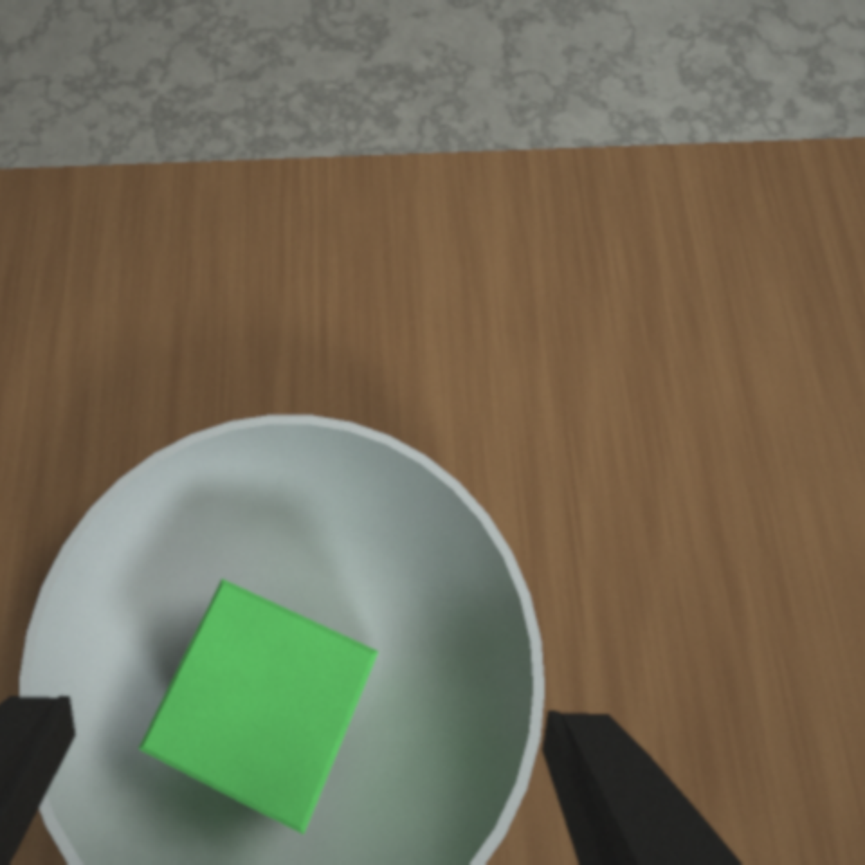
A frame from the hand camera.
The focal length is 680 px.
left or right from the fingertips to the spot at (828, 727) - right
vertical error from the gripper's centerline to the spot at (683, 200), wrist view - 0.073 meters up
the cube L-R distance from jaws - 0.018 meters to the left
